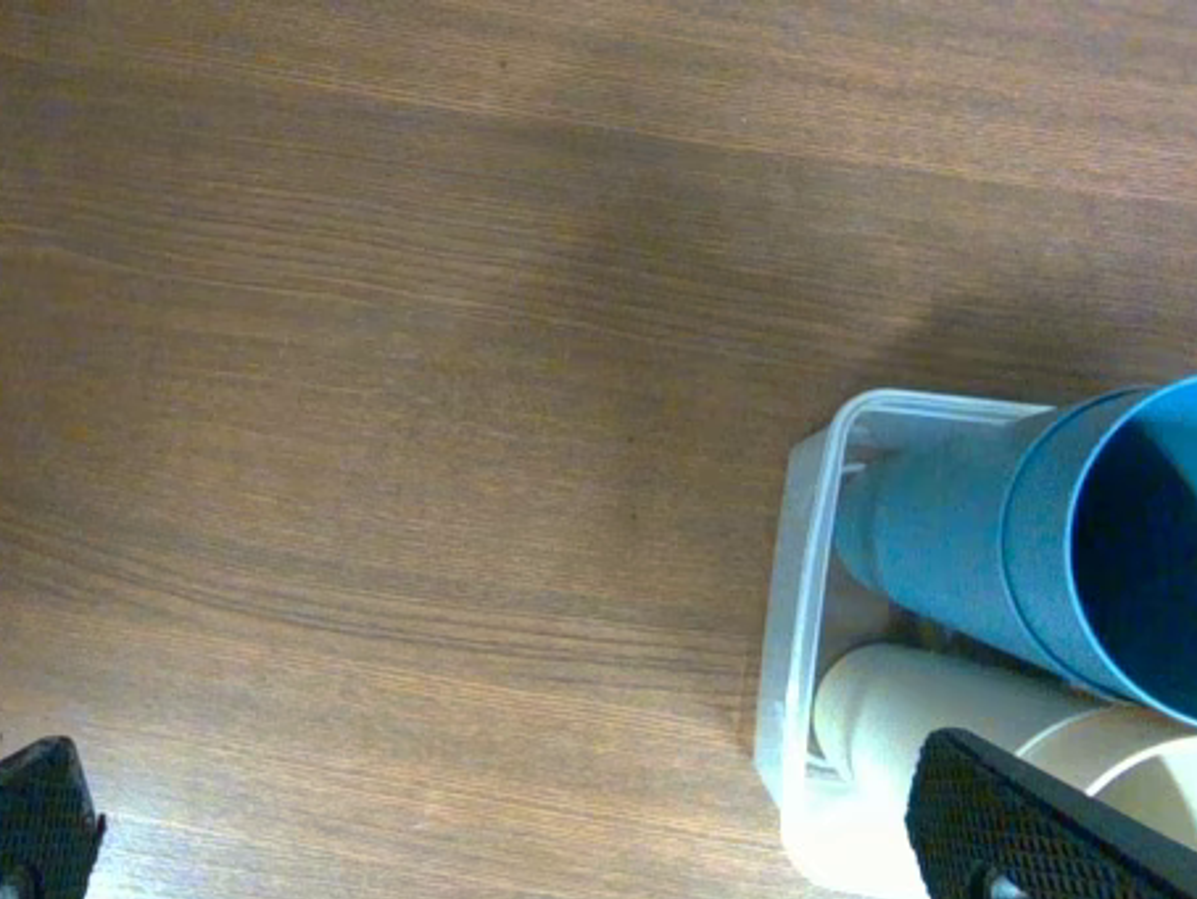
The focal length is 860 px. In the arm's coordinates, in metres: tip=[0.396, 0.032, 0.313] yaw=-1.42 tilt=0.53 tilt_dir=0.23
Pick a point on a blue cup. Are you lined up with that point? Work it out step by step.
Blue cup: pixel (1121, 536)
Going straight down, the gripper lands at: (537, 596)
Gap right in the image ≈ 0.204 m
Gap up in the image ≈ 0.031 m
Image right, in the arm's axes = (cos(yaw), sin(yaw)) = (cos(-1.42), sin(-1.42)) = (0.150, -0.989)
Image up, in the arm's axes = (-sin(yaw), cos(yaw)) = (0.989, 0.150)
Move = gap right × image right + gap up × image up = 0.204 × (0.150, -0.989) + 0.031 × (0.989, 0.150) = (0.061, -0.197) m
Goal = tip + move = (0.396, 0.032) + (0.061, -0.197) = (0.457, -0.165) m
Length of the move = √(0.061² + (-0.197)²) = 0.206 m
Lined up (within 0.02 m)? 0.206 ≥ 0.02, so no
